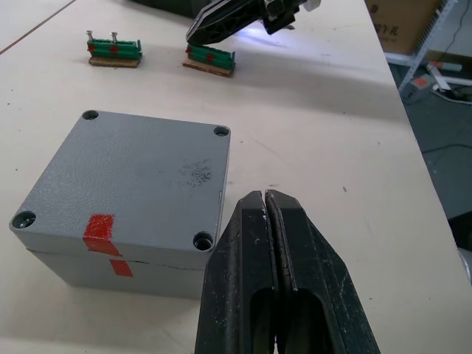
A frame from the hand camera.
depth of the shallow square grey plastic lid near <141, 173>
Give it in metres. About 0.125 m.
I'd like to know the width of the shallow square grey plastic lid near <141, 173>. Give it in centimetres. About 7.6 cm.
